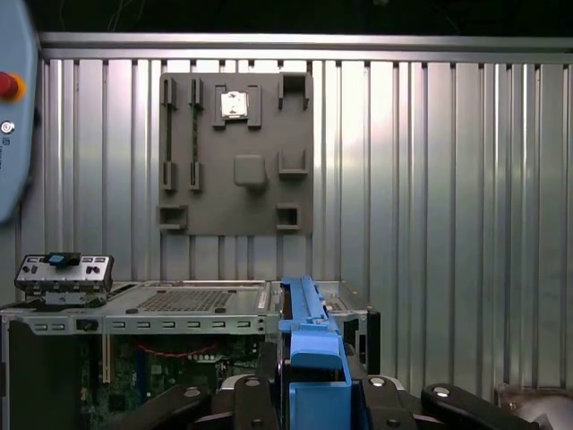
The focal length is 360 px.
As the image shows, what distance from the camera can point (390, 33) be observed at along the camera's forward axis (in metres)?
1.308

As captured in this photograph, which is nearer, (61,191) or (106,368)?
(106,368)

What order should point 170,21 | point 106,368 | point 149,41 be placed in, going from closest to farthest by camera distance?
point 106,368 < point 149,41 < point 170,21

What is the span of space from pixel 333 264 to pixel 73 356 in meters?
0.356

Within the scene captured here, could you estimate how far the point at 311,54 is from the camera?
0.483m

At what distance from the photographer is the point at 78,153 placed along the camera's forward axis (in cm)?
48.1

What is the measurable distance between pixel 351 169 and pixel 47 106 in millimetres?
426

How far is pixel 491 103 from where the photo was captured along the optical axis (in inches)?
19.23

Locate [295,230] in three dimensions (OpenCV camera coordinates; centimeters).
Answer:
(1.2, 1.5, 47.8)

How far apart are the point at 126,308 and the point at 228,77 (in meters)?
0.315

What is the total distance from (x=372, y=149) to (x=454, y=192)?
0.424 feet

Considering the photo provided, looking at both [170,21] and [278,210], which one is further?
[170,21]

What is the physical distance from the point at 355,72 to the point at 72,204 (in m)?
0.429

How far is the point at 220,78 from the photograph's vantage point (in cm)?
47.0

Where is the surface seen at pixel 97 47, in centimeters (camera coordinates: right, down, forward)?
(-26.2, -23.7, 48.4)

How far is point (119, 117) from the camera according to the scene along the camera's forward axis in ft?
1.578

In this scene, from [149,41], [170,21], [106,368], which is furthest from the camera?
[170,21]

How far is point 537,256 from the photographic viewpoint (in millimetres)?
490

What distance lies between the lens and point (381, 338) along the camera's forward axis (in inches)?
19.19

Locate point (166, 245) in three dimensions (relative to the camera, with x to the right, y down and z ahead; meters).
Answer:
(-0.163, 0.034, 0.482)

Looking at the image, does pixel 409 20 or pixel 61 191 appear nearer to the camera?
pixel 61 191

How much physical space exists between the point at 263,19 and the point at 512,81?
105.4 cm

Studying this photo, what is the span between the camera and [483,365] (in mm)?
489
